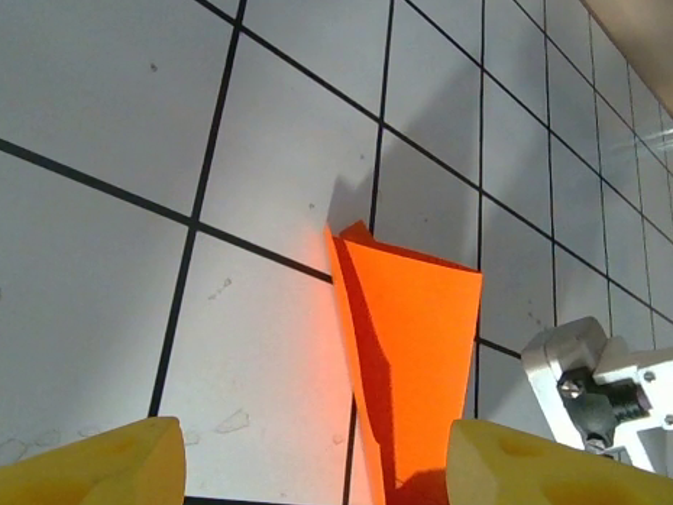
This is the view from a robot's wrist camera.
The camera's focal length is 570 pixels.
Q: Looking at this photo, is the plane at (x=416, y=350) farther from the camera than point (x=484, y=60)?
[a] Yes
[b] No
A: b
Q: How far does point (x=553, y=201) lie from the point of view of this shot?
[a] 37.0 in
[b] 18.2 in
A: b
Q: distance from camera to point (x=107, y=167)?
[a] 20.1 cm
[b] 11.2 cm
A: a
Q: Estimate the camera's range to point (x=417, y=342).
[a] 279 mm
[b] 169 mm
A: a
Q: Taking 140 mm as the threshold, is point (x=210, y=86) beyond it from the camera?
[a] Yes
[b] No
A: a
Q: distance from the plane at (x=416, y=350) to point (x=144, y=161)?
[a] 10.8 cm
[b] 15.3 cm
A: b
